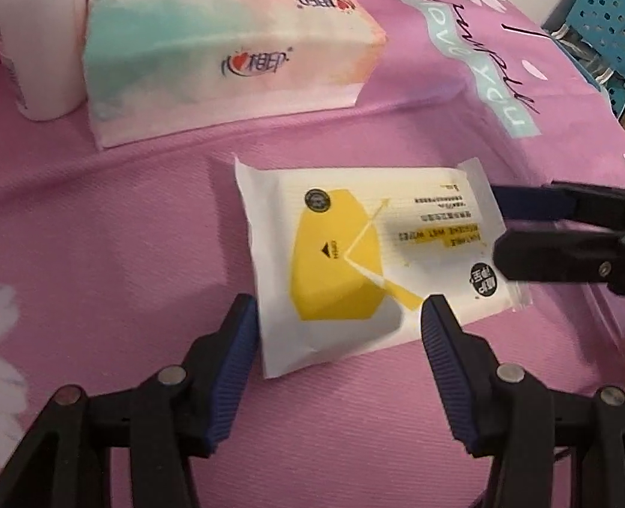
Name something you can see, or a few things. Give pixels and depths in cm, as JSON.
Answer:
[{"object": "pink bedsheet", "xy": [127, 218], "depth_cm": 12.7}]

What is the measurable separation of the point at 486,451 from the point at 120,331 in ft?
0.369

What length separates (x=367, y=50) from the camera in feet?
0.463

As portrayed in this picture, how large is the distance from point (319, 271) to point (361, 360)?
0.037m

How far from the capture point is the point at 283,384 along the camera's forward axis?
0.398 feet

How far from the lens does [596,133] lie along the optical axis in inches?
11.32

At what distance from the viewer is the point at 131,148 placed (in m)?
0.131

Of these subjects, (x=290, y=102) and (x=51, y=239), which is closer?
(x=51, y=239)

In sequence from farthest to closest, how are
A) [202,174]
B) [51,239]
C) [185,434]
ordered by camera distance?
[202,174]
[51,239]
[185,434]

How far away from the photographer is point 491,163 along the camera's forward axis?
0.203 meters

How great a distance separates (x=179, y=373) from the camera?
3.20 inches

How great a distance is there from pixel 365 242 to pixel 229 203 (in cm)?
5.6

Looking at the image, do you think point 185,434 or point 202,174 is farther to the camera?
point 202,174

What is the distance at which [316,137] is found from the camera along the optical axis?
0.551 ft

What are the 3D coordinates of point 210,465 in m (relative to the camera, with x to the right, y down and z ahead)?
(-0.034, 0.069, 0.103)

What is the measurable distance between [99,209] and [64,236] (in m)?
0.018

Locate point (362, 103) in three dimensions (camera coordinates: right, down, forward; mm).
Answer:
(26, -80, 185)

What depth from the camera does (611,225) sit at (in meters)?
0.152
